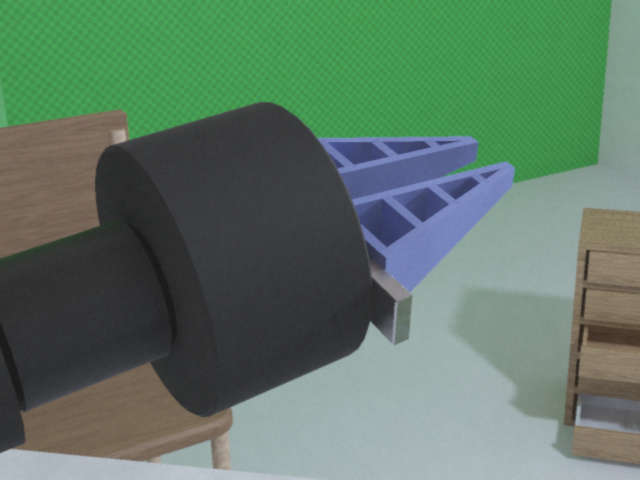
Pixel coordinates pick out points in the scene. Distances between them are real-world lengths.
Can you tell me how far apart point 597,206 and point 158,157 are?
3433mm

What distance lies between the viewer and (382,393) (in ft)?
7.878

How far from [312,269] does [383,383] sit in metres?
2.217

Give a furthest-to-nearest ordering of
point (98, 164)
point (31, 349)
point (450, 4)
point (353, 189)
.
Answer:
1. point (450, 4)
2. point (353, 189)
3. point (98, 164)
4. point (31, 349)

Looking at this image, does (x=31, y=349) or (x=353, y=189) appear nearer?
(x=31, y=349)

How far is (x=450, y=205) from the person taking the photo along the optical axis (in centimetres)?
30.3

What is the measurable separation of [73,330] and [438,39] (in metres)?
3.255

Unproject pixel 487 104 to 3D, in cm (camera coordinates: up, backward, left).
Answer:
(49.8, -359.0, -61.6)

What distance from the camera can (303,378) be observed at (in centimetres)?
247.7

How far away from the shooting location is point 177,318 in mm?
270

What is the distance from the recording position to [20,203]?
1.627 meters

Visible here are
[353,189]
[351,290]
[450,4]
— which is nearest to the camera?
[351,290]

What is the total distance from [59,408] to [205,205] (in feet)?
4.444

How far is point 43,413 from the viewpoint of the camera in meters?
1.513

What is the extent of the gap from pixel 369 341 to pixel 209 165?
2.410 m

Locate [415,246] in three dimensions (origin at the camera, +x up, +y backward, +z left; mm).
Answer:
(-2, -288, -28)

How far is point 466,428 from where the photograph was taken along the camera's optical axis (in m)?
2.252

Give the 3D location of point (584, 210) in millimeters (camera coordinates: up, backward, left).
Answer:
(68, -2240, -607)

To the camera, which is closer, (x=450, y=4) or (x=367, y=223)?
(x=367, y=223)

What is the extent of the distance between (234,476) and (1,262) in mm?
316

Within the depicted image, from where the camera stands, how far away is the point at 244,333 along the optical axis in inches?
10.05

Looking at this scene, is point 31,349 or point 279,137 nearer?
point 31,349

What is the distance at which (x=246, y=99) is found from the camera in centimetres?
311.5
